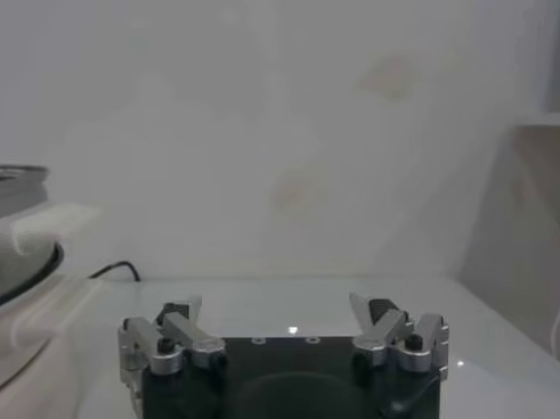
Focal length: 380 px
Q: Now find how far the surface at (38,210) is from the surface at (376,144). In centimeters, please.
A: Straight line: 49.2 cm.
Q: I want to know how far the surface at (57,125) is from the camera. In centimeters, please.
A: That's 60.2 cm.
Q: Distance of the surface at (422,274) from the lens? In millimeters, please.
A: Around 653 mm.
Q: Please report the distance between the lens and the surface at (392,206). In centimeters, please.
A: I'd estimate 63.0 cm.
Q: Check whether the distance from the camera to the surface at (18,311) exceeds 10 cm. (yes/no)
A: yes
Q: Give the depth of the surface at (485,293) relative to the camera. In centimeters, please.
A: Estimated at 67.4 cm.
